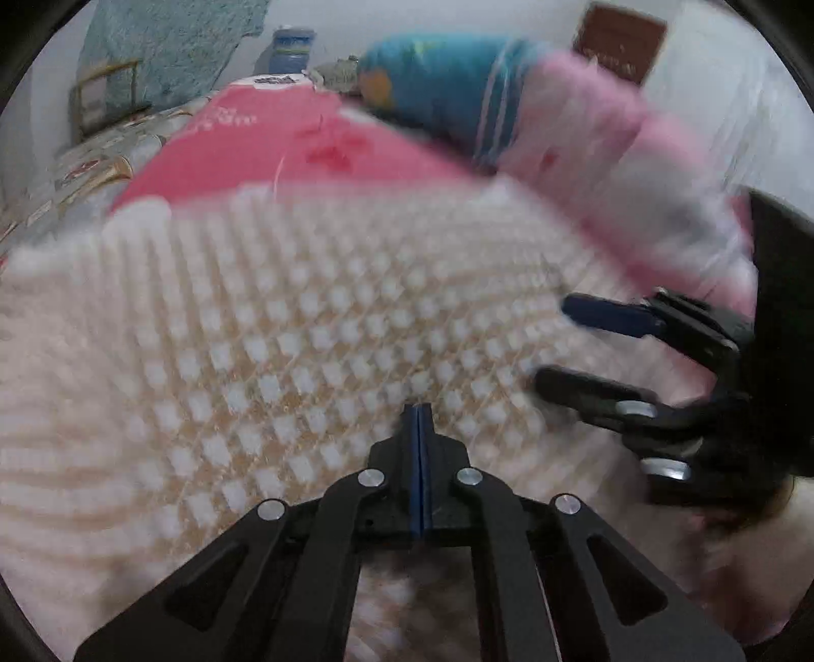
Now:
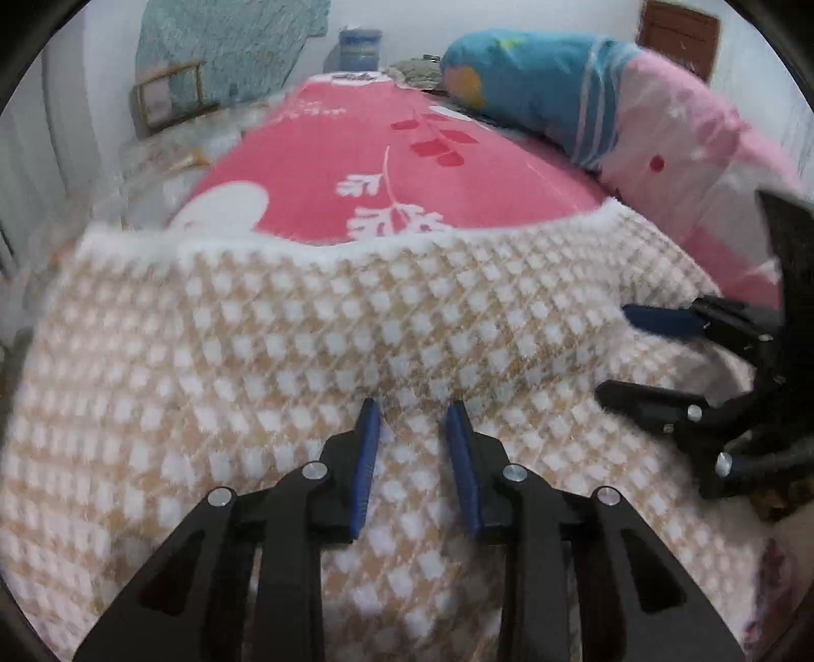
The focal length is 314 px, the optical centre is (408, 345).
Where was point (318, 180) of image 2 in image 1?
[216, 192]
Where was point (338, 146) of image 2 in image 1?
[240, 157]
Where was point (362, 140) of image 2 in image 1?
[263, 150]
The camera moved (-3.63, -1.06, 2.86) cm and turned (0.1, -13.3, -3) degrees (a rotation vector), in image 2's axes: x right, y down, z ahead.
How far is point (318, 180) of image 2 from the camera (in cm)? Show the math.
Match in image 1: (216, 192)
Lens distortion: too large to triangulate
Depth ~ 21.5 cm
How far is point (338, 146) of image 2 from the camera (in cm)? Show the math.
Match in image 1: (240, 157)
Lens distortion: too large to triangulate
Depth ~ 26.5 cm
